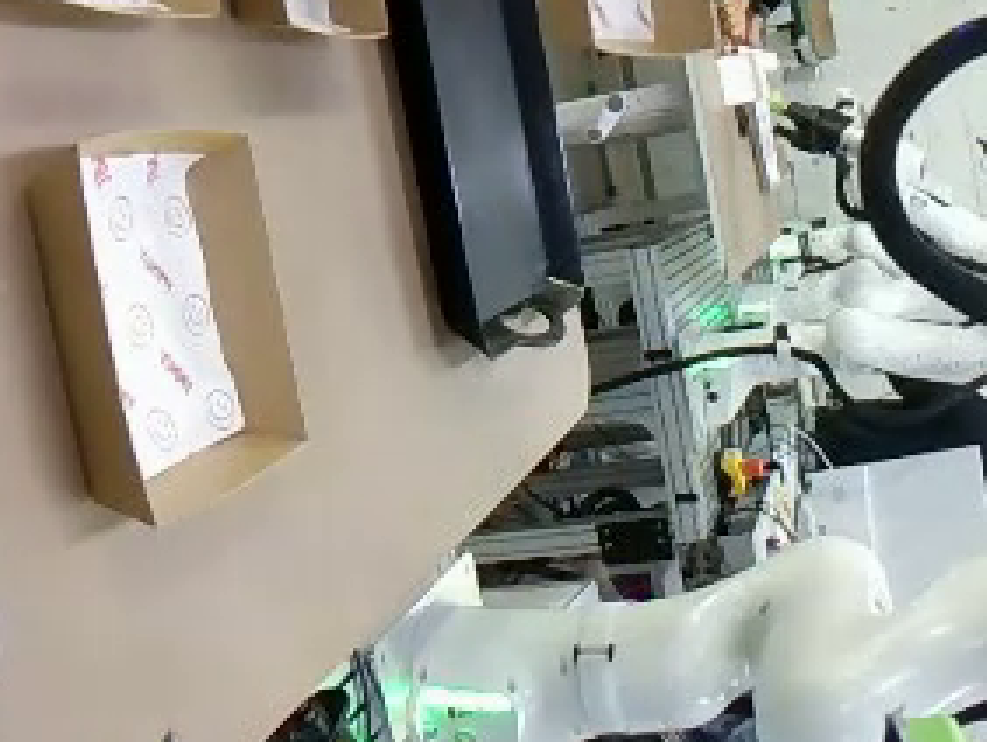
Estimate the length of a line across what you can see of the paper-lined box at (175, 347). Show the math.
Actual size ~ 15.5 cm
Opposite edges: (132, 134), (206, 501)
Apparent size = sqrt((206 - 132)**2 + (501 - 134)**2) = 374 px
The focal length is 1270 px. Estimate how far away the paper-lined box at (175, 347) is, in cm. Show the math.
Distance from the camera = focal length * actual size / apparent size = 1270 * 15.5 / 374 = 52.6 cm
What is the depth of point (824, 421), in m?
2.94
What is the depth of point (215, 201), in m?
0.55
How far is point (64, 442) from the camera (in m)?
0.44
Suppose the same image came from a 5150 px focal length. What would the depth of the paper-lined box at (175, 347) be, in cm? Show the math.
Distance from the camera = focal length * actual size / apparent size = 5150 * 15.5 / 374 = 213.4 cm
